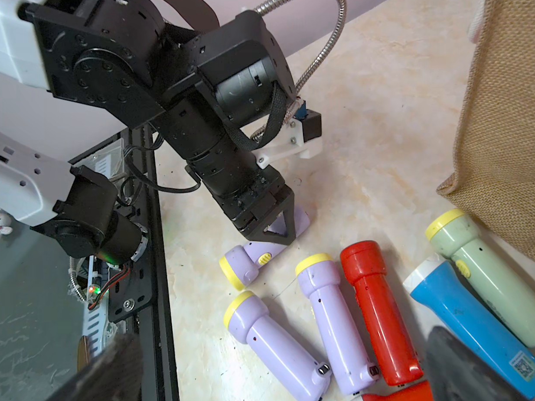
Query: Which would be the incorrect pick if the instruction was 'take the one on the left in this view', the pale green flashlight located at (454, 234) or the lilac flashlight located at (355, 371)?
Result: the pale green flashlight
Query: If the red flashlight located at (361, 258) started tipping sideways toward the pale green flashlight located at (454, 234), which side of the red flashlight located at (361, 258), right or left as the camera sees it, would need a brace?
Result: right
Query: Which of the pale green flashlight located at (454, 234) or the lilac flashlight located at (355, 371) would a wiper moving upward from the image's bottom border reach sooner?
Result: the lilac flashlight
